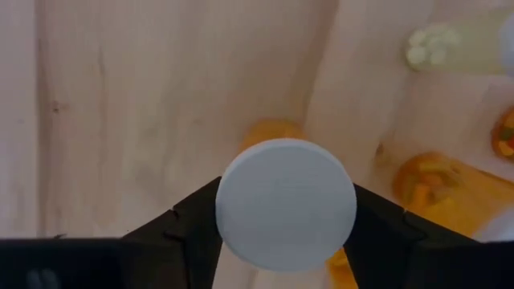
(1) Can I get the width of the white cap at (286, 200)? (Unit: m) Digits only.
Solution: 0.043
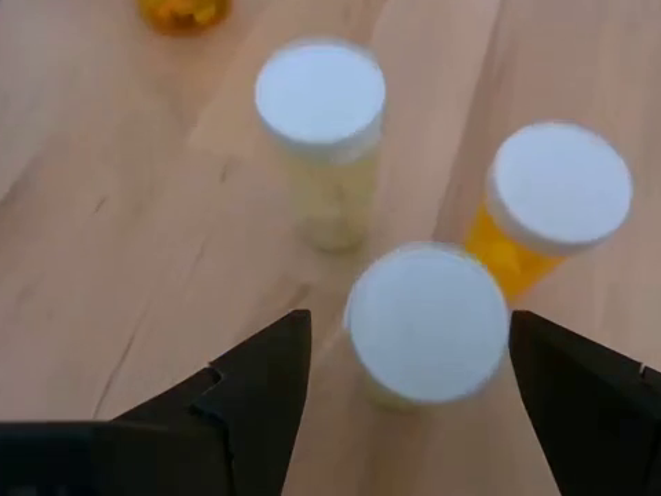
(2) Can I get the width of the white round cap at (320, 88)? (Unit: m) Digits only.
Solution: 0.026
